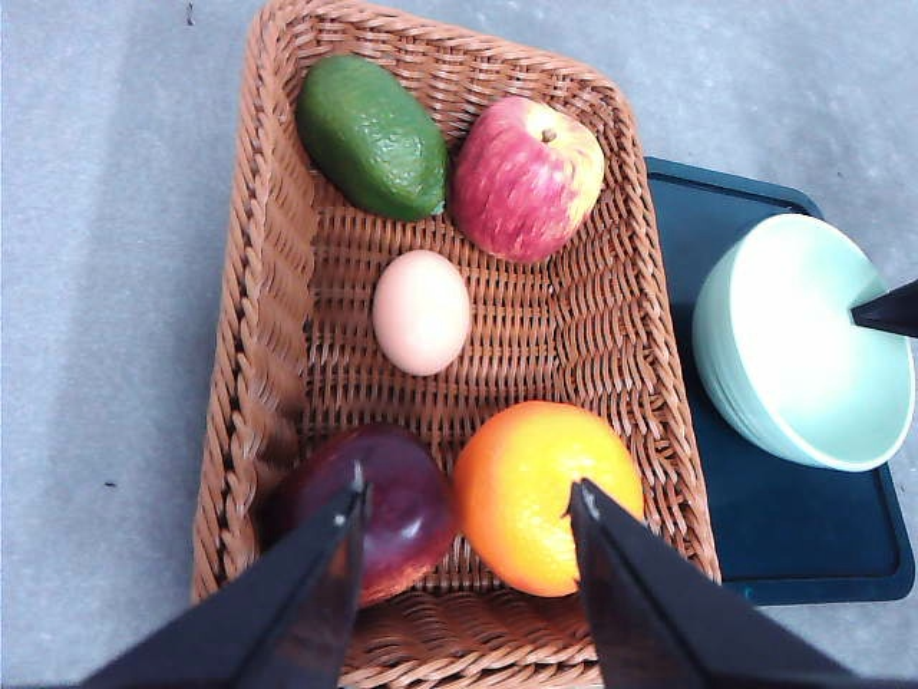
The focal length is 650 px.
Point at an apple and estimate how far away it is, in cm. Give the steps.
Position in the image: (527, 178)
Edges: (490, 251), (559, 112)
Span in the image = √((559 − 490)² + (251 − 112)²) = 155 px
Real span ≈ 7.5 cm
Depth = focal length × real span ÷ span in the image = 650 × 7.5 ÷ 155 = 31.5 cm
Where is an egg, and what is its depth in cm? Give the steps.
Position in the image: (422, 307)
Edges: (421, 250), (421, 375)
Span in the image = 375 − 250 = 125 px
Real span ≈ 5.7 cm
Depth = focal length × real span ÷ span in the image = 650 × 5.7 ÷ 125 = 29.6 cm
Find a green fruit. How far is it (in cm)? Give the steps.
Position in the image: (367, 135)
Edges: (309, 72), (439, 209)
Span in the image = √((439 − 309)² + (209 − 72)²) = 189 px
Real span ≈ 8.4 cm
Depth = focal length × real span ÷ span in the image = 650 × 8.4 ÷ 189 = 28.9 cm
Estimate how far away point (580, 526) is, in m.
0.12
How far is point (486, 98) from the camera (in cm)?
35.3
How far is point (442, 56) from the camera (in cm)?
33.0
